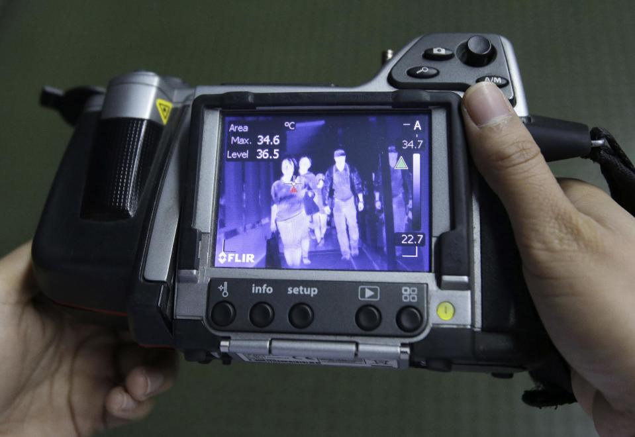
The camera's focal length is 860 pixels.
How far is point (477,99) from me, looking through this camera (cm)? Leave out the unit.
28.7
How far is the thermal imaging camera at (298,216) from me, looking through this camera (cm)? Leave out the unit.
29.1
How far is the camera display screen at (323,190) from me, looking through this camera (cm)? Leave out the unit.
29.2
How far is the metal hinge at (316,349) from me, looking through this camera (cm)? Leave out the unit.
28.2
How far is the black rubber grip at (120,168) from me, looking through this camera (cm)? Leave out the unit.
31.0
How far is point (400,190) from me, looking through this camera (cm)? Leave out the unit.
29.0
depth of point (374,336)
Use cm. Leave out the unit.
28.1
